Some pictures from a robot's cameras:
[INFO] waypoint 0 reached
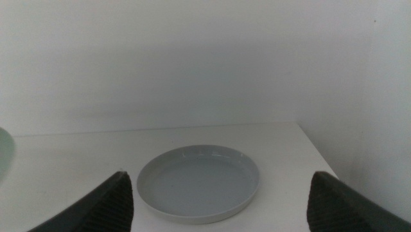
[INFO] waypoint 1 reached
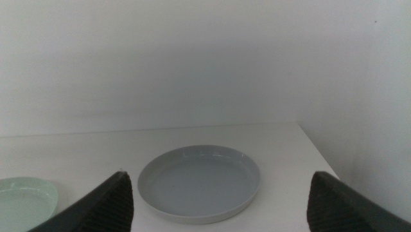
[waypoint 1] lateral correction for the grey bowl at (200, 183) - left
